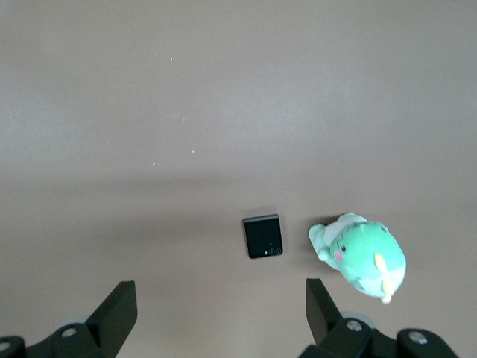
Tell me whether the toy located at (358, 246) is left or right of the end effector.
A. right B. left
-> A. right
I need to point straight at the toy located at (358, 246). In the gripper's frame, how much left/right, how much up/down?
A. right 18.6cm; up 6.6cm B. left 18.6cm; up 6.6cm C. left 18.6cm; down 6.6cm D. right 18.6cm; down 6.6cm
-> D. right 18.6cm; down 6.6cm
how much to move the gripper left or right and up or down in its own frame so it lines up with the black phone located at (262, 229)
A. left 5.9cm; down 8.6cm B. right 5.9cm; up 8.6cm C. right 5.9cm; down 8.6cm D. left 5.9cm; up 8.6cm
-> C. right 5.9cm; down 8.6cm
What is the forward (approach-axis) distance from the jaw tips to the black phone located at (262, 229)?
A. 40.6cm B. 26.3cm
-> A. 40.6cm
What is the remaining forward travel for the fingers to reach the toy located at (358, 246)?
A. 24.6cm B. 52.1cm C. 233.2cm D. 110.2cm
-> A. 24.6cm
